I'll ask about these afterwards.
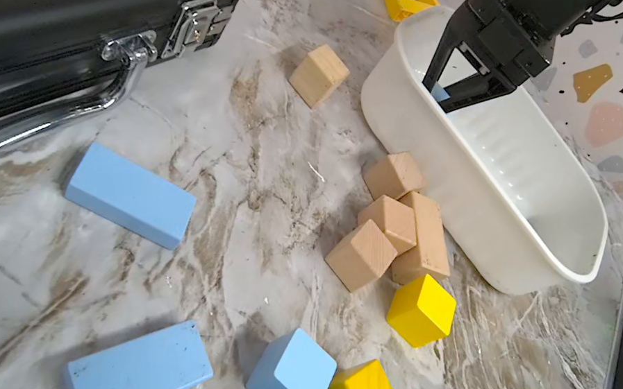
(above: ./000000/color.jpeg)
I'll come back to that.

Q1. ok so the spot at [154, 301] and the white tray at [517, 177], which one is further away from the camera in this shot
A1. The white tray at [517, 177]

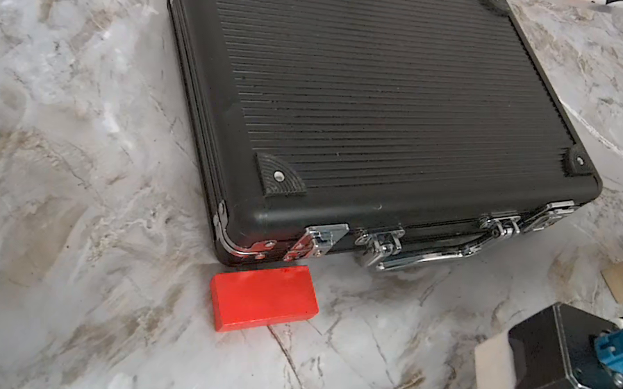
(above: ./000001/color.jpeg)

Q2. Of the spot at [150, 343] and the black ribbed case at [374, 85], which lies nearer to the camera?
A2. The spot at [150, 343]

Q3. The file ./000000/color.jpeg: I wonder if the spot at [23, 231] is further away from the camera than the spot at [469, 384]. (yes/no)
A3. No

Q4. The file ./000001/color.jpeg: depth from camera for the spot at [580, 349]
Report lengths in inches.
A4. Around 6.3 inches

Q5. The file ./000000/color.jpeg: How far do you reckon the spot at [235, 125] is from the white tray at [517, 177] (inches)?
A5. Around 12.5 inches

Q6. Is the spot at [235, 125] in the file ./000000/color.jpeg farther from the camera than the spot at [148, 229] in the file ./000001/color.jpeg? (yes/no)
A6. Yes

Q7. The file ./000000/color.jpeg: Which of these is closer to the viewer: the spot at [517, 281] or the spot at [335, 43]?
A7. The spot at [517, 281]

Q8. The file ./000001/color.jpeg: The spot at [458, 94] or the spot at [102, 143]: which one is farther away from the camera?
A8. The spot at [458, 94]

